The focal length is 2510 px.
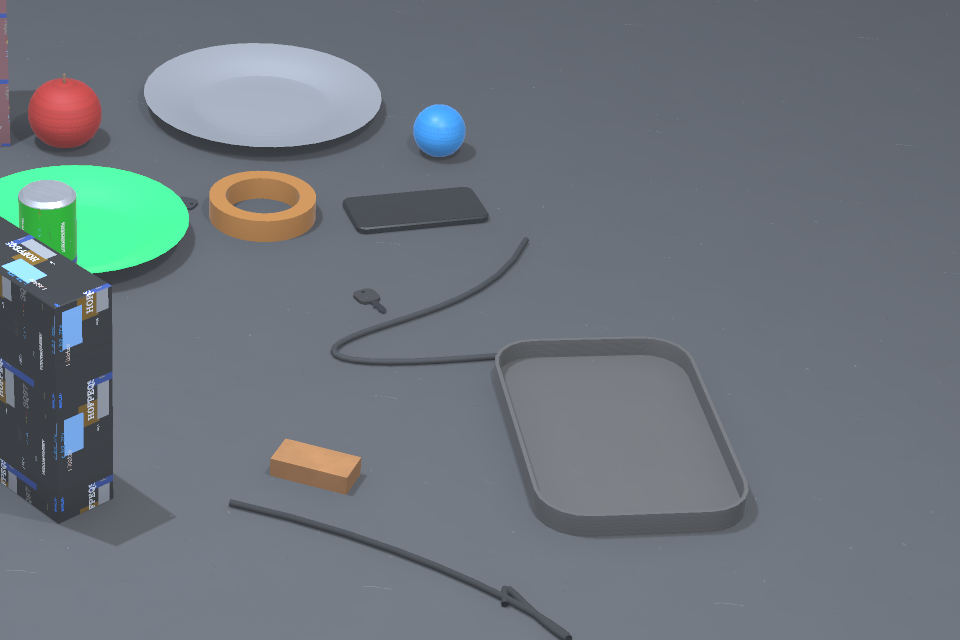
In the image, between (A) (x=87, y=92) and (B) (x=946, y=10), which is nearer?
(A) (x=87, y=92)

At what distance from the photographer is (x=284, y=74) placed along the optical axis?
2857 millimetres

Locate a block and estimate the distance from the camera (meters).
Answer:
(315, 466), 2.163 meters

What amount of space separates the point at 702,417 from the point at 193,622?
55.1 centimetres

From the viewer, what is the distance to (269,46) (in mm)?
2889

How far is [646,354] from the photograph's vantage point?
7.834ft

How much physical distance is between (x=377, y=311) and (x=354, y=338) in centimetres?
6.1

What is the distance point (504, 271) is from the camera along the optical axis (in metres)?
2.506

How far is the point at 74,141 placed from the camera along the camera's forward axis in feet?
8.694

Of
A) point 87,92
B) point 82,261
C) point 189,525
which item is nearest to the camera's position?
point 189,525

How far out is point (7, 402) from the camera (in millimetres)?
2087

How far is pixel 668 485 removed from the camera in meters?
2.202

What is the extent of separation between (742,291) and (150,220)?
60.1cm

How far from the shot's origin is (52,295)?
2.003 metres

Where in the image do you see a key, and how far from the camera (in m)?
[369,298], 2.443 m

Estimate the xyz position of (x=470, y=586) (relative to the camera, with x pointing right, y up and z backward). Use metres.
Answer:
(-0.008, -0.219, -2.061)

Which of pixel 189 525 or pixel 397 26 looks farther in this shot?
pixel 397 26

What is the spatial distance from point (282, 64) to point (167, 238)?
17.41 inches

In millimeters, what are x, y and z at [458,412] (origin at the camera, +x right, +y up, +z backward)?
(-20, -84, -2285)
